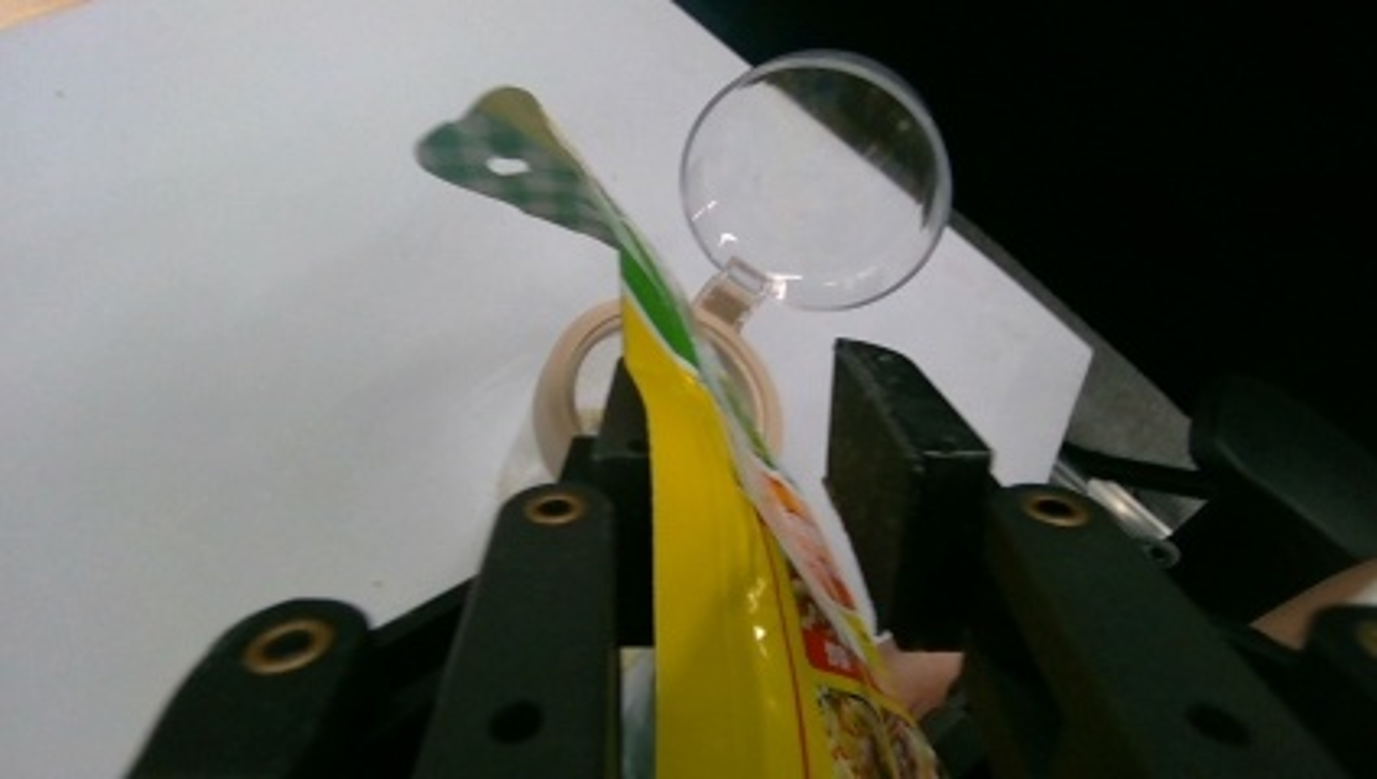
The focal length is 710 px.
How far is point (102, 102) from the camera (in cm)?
29.3
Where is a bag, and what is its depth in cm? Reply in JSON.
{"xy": [699, 537], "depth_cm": 7.6}
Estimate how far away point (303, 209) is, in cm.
30.6
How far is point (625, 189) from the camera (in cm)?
37.9
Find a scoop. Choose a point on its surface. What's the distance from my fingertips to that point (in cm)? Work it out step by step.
Where the fingertips would meet: pixel (751, 402), depth ~ 11.2 cm
Scoop: pixel (820, 176), depth ~ 20.7 cm
Ahead = object depth - fingertip depth = 20.7 - 11.2 = 9.5 cm
Right of the fingertips ~ 2.9 cm
Down from the fingertips ~ -6.5 cm
Distance = sqrt(ahead**2 + right**2 + down**2) = sqrt(9.5**2 + 2.9**2 + (-6.5)**2) = 11.9 cm
